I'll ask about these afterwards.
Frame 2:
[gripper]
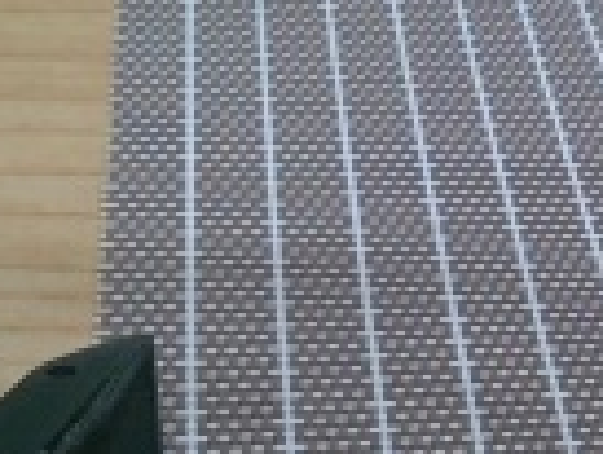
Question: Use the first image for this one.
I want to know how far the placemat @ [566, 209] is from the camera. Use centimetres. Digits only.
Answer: 15.5

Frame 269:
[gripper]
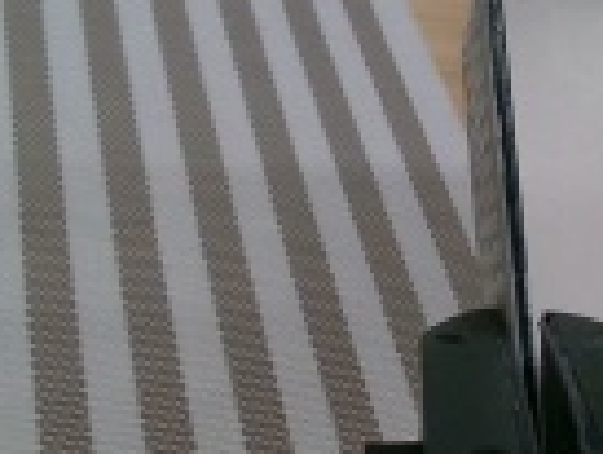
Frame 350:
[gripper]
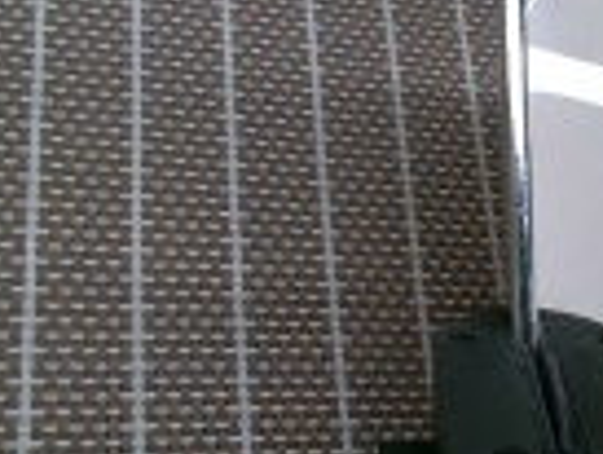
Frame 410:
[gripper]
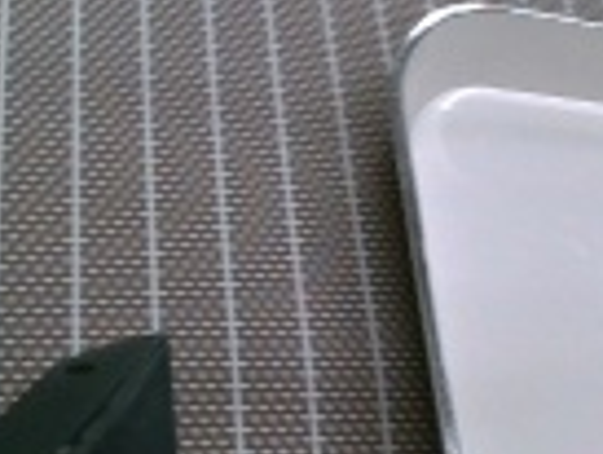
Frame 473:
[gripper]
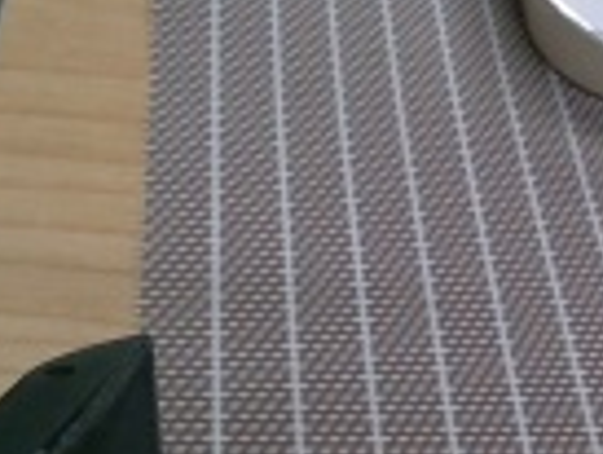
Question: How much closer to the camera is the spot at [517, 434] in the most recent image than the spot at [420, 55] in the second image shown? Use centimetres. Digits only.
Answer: 18.9

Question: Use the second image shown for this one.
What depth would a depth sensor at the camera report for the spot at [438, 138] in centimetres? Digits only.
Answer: 31.6

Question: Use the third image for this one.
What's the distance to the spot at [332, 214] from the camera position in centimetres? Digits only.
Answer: 13.8

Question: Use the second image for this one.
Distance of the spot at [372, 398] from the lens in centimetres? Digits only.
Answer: 24.2

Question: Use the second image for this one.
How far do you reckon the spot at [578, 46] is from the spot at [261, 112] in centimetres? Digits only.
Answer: 15.7

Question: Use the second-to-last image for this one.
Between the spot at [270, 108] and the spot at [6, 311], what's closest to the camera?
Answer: spot at [6, 311]

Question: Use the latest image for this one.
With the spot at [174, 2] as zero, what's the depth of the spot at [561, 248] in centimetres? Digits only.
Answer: -3.1

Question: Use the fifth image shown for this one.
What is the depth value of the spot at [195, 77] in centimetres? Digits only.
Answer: 20.1

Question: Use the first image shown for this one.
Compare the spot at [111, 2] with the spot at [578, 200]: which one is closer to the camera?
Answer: spot at [578, 200]

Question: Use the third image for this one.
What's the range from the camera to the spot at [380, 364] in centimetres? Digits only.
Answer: 12.9

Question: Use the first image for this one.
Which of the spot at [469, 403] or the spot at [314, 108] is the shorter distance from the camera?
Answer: spot at [469, 403]

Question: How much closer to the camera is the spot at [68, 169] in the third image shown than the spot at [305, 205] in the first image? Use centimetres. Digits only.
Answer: 2.2

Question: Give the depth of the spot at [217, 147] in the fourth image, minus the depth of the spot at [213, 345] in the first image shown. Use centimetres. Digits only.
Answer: 5.2

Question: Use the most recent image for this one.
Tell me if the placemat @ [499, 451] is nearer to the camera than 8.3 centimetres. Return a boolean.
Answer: false

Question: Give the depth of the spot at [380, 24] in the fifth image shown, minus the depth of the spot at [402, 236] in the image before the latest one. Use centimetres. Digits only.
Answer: 3.5

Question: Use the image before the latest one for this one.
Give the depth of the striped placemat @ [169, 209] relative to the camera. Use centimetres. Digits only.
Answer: 17.8

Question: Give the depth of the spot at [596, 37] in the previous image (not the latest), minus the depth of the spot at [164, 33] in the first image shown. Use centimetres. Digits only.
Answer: 4.0

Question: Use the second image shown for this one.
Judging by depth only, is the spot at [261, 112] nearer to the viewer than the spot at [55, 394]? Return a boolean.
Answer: false

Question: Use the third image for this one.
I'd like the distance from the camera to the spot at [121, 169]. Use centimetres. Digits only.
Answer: 13.4

